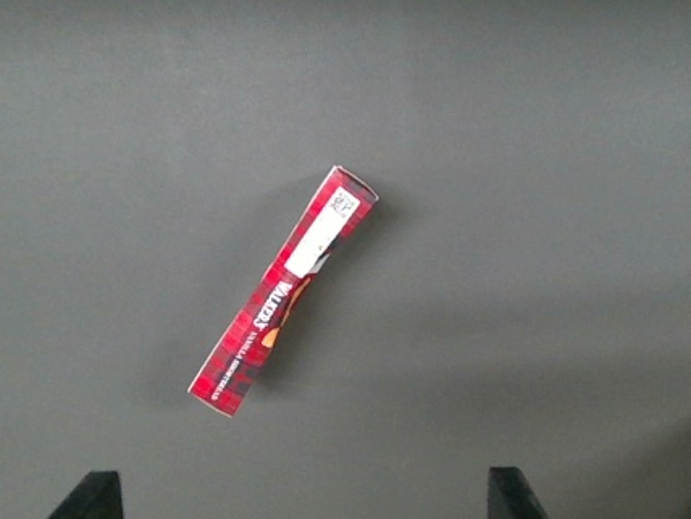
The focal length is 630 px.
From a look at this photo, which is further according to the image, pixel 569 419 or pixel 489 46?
pixel 569 419

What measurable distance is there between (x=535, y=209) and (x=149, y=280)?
0.35 metres

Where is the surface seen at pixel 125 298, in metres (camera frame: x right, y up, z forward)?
(-0.197, -0.035, 0.559)

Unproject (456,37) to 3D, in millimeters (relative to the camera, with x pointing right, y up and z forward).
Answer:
(94, 188, 534)

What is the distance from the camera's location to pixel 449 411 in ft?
1.90

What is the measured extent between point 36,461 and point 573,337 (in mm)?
511

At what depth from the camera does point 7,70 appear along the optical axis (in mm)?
535

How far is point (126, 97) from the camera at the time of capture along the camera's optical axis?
21.16 inches

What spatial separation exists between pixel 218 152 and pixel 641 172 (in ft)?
1.22

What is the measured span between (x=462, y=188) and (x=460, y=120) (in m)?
0.06

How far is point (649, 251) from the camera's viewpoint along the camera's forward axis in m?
0.56

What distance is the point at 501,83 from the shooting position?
539 millimetres

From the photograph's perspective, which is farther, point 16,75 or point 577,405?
point 577,405

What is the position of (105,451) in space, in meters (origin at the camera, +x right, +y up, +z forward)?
(-0.226, -0.181, 0.586)

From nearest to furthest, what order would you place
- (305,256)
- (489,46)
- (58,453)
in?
(305,256), (489,46), (58,453)

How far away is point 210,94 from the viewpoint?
537 mm

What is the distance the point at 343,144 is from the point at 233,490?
0.34 m

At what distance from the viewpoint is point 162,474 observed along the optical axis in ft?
1.91

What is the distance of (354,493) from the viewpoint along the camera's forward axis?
23.13 inches

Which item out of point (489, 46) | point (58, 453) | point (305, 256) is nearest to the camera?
point (305, 256)

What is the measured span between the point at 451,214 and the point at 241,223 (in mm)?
185

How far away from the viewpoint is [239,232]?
55.2 cm

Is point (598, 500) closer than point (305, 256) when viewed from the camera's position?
No
